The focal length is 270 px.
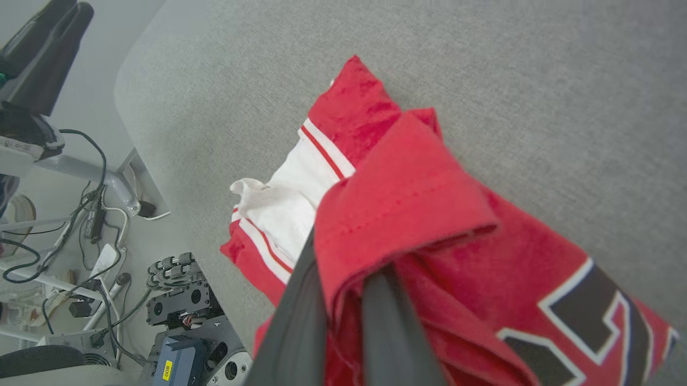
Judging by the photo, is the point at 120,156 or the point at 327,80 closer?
the point at 327,80

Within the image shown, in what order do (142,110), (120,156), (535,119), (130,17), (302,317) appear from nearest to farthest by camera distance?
(302,317)
(535,119)
(142,110)
(130,17)
(120,156)

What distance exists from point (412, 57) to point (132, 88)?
0.433m

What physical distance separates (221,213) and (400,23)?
231 millimetres

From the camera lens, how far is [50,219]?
99.7cm

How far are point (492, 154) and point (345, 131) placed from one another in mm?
93

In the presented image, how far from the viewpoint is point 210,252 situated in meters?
0.243

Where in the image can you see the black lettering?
(590,316)

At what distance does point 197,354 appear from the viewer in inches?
17.67

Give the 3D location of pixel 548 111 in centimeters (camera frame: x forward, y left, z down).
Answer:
(15.4, -12.5, -4.7)

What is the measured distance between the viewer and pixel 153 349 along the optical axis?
1.624 ft

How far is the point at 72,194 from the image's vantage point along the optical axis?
105.5 cm

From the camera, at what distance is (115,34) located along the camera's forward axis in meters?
0.616

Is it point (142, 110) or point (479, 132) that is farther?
point (142, 110)

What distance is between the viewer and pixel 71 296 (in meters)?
0.789

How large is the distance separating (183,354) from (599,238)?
580 mm

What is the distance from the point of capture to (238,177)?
9.59 inches

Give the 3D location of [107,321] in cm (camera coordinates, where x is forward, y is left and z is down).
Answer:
(75.5, 71.2, 40.3)
